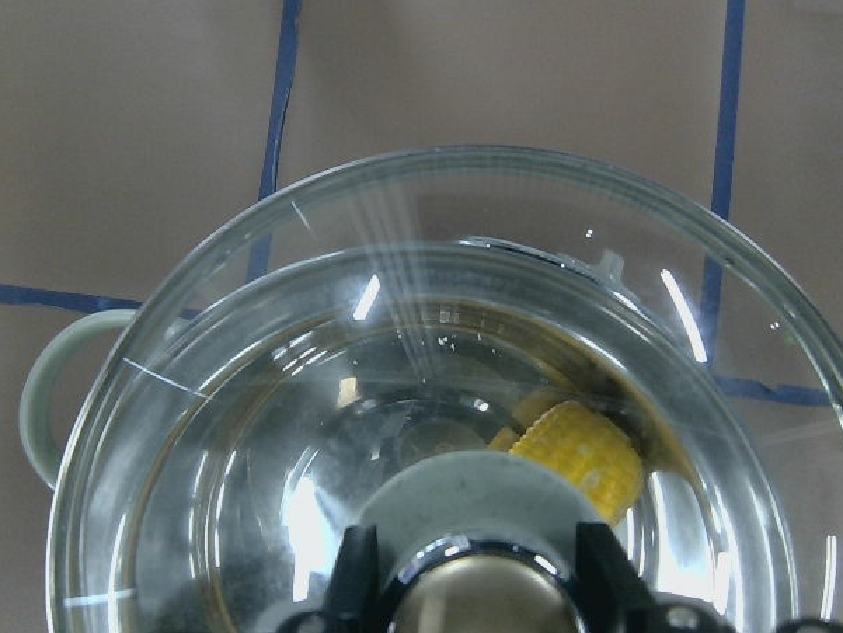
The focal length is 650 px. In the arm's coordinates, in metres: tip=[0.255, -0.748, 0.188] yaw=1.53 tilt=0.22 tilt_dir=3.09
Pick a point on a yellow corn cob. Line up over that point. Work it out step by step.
Yellow corn cob: pixel (572, 440)
Spot straight below the gripper: (475, 559)
Error right in the picture: about 0.044 m
Error up in the picture: about 0.022 m
Picture right, in the arm's axes = (cos(yaw), sin(yaw)) = (cos(1.53), sin(1.53)) = (0.041, 0.999)
Picture up, in the arm's axes = (-sin(yaw), cos(yaw)) = (-0.999, 0.041)
Move = error right * picture right + error up * picture up = 0.044 * (0.041, 0.999) + 0.022 * (-0.999, 0.041) = (-0.020, 0.045) m
New position = tip + move = (0.255, -0.748) + (-0.020, 0.045) = (0.235, -0.703) m
Length of the move = sqrt((-0.020)^2 + 0.045^2) = 0.049 m
Lined up to begin with (within 0.02 m)? 0.049 >= 0.02, so no
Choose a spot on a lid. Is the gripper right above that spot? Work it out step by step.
Lid: pixel (407, 309)
Spot straight below the gripper: (475, 559)
Error right in the picture: about -0.019 m
Error up in the picture: about 0.070 m
Picture right, in the arm's axes = (cos(yaw), sin(yaw)) = (cos(1.53), sin(1.53)) = (0.041, 0.999)
Picture up, in the arm's axes = (-sin(yaw), cos(yaw)) = (-0.999, 0.041)
Move = error right * picture right + error up * picture up = -0.019 * (0.041, 0.999) + 0.070 * (-0.999, 0.041) = (-0.071, -0.016) m
New position = tip + move = (0.255, -0.748) + (-0.071, -0.016) = (0.184, -0.764) m
Length of the move = sqrt((-0.071)^2 + (-0.016)^2) = 0.073 m
Lined up (within 0.02 m)? 0.073 >= 0.02, so no
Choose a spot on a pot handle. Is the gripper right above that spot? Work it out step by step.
Pot handle: pixel (39, 447)
Spot straight below the gripper: (475, 559)
Error right in the picture: about -0.145 m
Error up in the picture: about 0.025 m
Picture right, in the arm's axes = (cos(yaw), sin(yaw)) = (cos(1.53), sin(1.53)) = (0.041, 0.999)
Picture up, in the arm's axes = (-sin(yaw), cos(yaw)) = (-0.999, 0.041)
Move = error right * picture right + error up * picture up = -0.145 * (0.041, 0.999) + 0.025 * (-0.999, 0.041) = (-0.031, -0.144) m
New position = tip + move = (0.255, -0.748) + (-0.031, -0.144) = (0.224, -0.892) m
Length of the move = sqrt((-0.031)^2 + (-0.144)^2) = 0.147 m
Lined up (within 0.02 m)? 0.147 >= 0.02, so no
